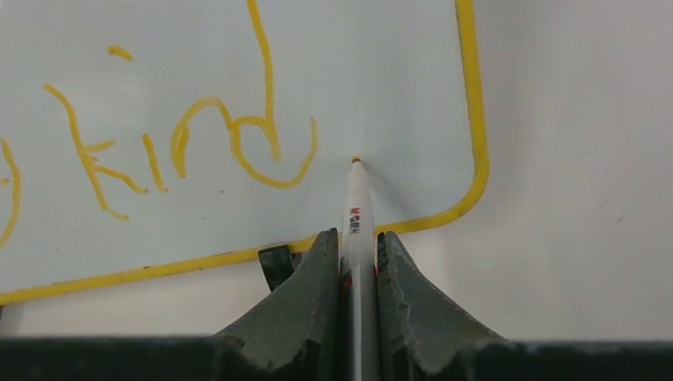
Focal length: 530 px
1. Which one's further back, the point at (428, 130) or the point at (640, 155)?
the point at (640, 155)
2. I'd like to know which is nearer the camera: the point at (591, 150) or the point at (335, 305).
the point at (335, 305)
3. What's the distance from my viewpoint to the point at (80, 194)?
23 cm
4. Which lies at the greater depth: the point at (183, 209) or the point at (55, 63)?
the point at (183, 209)
